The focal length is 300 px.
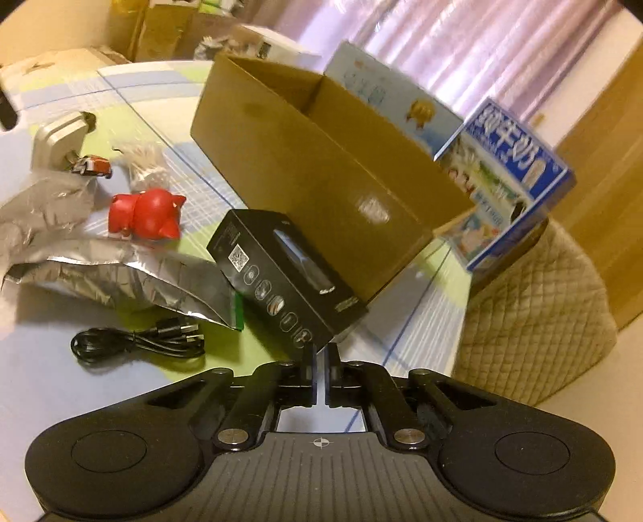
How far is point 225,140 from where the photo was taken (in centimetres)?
28.9

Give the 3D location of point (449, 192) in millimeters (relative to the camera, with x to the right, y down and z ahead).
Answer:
(168, -112, 361)

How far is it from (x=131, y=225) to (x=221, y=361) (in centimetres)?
13.3

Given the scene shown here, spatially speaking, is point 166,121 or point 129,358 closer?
point 129,358

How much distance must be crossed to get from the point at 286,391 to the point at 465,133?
56.8cm

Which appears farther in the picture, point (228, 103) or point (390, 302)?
point (390, 302)

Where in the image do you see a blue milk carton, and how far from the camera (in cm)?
(510, 184), 42.1 cm

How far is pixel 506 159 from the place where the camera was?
16.57 inches

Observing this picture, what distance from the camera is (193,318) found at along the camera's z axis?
0.643 ft

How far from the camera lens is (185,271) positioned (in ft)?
0.611

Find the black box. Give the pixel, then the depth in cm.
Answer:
(280, 277), 19.8 cm

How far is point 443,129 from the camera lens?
1.471ft

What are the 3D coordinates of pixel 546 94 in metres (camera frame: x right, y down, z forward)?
(0.978, -0.798, 0.844)

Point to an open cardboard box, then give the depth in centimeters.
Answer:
[313, 160], 23.0 centimeters

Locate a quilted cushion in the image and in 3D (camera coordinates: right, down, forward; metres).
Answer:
[535,320], at (0.475, 0.096, 0.543)

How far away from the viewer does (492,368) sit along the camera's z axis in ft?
2.089

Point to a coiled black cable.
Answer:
[137, 343]

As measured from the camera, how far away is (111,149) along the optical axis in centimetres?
27.9

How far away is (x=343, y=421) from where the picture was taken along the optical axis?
9.29 inches

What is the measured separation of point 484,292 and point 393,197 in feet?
1.607

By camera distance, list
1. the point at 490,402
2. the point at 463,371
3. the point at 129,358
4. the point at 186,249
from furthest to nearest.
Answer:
the point at 463,371, the point at 186,249, the point at 129,358, the point at 490,402

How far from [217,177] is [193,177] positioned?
3.0 centimetres

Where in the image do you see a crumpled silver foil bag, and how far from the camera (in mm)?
(101, 260), 147 mm
